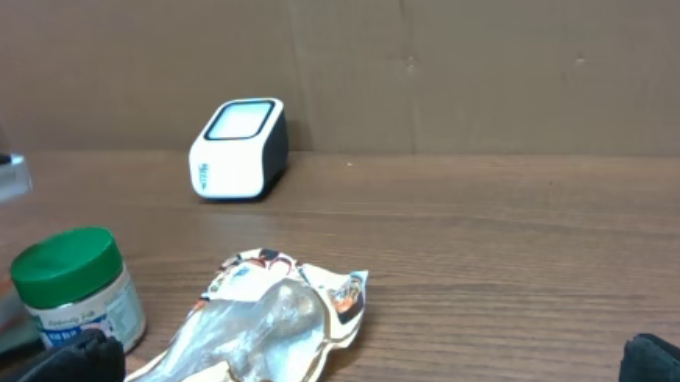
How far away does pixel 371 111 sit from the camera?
2.116 ft

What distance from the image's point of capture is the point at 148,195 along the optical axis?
653 millimetres

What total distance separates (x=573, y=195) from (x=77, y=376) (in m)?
0.498

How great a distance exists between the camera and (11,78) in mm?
880

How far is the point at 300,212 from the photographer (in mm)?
549

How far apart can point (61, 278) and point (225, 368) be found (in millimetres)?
126

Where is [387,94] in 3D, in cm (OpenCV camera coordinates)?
(6.0, -12.1, 62.6)

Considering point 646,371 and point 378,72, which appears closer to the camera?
point 646,371

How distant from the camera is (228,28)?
67.1 centimetres

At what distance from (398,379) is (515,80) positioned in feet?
1.237

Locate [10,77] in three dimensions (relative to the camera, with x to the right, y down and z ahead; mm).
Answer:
(-549, -191, 880)

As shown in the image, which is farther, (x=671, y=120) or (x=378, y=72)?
(x=378, y=72)

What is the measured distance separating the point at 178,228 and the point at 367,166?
0.231 metres

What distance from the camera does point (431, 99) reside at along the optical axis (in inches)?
23.95

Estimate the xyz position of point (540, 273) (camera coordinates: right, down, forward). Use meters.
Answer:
(0.162, 0.067, 0.398)

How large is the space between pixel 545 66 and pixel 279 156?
32.8 centimetres

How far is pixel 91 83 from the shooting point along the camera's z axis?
32.06 inches

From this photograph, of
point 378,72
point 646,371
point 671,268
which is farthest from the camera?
point 378,72

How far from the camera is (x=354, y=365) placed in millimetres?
346

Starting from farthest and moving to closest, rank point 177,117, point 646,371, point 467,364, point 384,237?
1. point 177,117
2. point 384,237
3. point 467,364
4. point 646,371

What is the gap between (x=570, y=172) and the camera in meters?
0.540

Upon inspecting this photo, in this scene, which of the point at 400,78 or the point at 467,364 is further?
the point at 400,78

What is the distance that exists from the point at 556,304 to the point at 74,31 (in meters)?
0.765
